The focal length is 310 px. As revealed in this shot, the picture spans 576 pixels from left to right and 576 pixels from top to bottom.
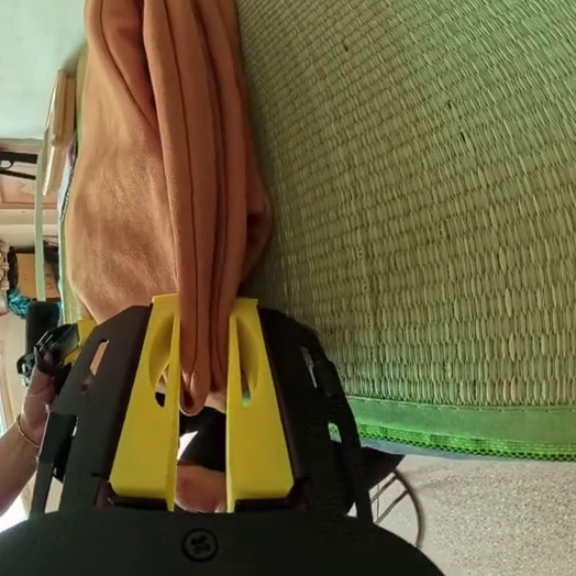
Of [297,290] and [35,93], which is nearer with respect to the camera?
[297,290]

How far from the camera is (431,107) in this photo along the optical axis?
125mm

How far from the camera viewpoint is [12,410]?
2.257 meters

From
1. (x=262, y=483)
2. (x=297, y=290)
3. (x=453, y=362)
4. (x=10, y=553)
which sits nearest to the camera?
(x=10, y=553)

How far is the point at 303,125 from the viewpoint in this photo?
0.589 feet

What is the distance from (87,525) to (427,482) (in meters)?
0.892

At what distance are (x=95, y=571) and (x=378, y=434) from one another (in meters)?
0.145

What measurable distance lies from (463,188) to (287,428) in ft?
0.382

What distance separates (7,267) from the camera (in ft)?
5.853

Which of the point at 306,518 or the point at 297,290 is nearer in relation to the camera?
the point at 306,518

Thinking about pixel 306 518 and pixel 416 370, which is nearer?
pixel 306 518

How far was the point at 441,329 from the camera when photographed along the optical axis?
13.0cm

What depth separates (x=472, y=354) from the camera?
0.119 meters

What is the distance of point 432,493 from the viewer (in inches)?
26.35

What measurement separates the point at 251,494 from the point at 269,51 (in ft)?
0.844

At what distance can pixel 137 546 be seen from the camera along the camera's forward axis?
36 millimetres

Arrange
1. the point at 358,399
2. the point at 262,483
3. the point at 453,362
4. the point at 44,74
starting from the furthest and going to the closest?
the point at 44,74 → the point at 358,399 → the point at 453,362 → the point at 262,483

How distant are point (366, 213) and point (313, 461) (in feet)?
0.401

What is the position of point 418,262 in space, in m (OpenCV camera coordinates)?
(0.060, -0.012, 0.137)

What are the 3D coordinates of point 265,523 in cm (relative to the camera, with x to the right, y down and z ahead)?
(-0.1, 4.2, 4.6)

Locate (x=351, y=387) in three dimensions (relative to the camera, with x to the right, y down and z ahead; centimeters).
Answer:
(3.6, 5.2, 16.2)

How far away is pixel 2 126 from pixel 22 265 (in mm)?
1671

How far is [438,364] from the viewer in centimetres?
13.1
